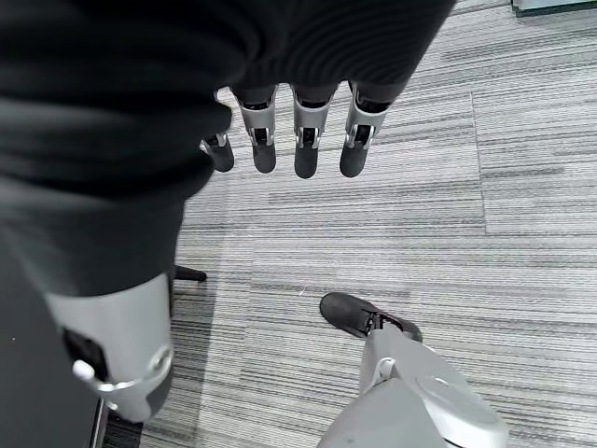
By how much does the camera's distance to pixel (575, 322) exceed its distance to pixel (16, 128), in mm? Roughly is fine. around 405 mm
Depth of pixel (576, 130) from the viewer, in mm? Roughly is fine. around 509 mm
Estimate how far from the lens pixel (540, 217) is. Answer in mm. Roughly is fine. around 500 mm
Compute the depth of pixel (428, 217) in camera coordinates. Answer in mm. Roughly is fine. around 552 mm
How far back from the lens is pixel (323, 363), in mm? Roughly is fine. around 545 mm
